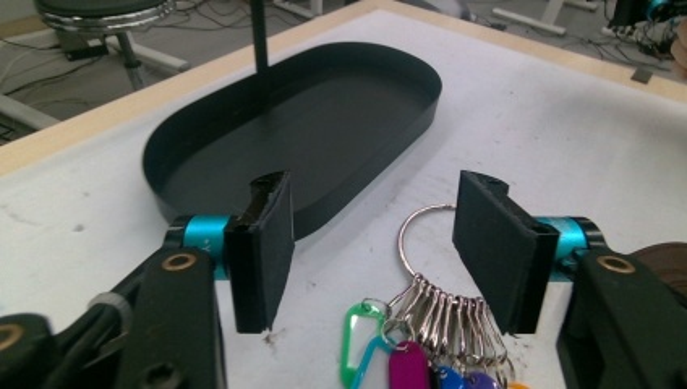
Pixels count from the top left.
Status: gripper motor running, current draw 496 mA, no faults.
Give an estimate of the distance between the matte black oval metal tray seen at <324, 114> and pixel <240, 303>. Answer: 28.4cm
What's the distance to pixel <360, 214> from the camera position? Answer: 25.5cm
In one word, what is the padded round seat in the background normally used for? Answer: Sitting
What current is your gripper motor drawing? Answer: My gripper motor is drawing 496 mA.
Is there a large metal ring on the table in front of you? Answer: Yes, there is.
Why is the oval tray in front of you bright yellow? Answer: The oval tray isn't yellow; it's black.
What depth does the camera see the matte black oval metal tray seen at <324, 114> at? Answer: 34.4cm
